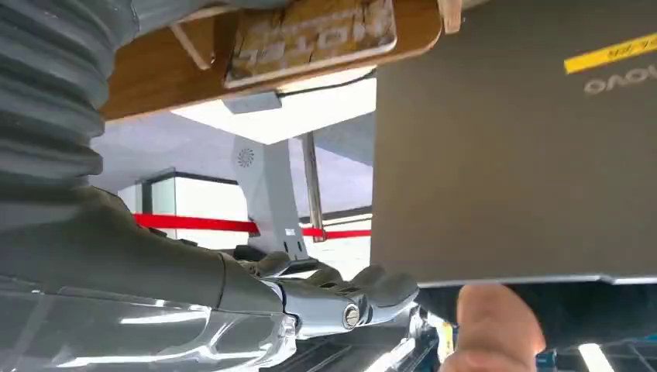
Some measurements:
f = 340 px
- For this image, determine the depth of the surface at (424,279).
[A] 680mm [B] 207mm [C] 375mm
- B
